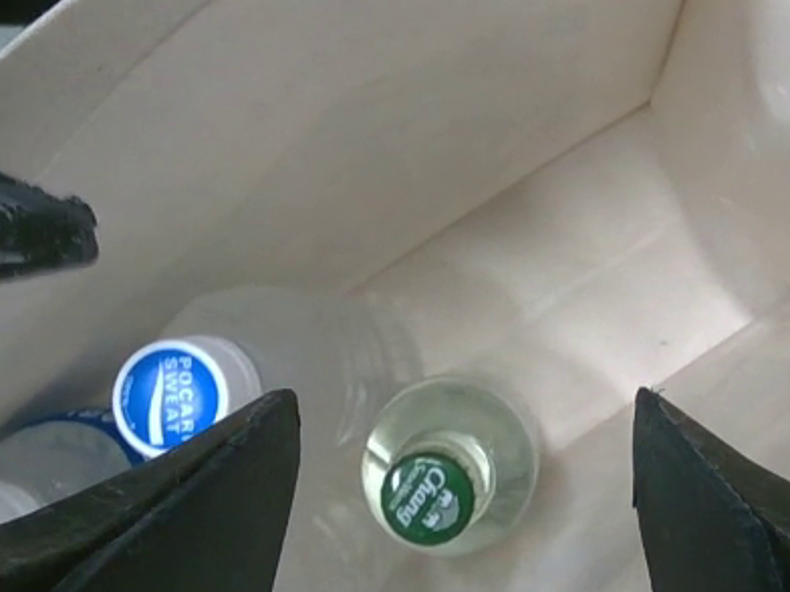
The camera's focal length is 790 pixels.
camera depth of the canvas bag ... 28.0 cm.
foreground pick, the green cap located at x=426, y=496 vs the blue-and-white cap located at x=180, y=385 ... The blue-and-white cap.
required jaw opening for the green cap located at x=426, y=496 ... 2.7 cm.
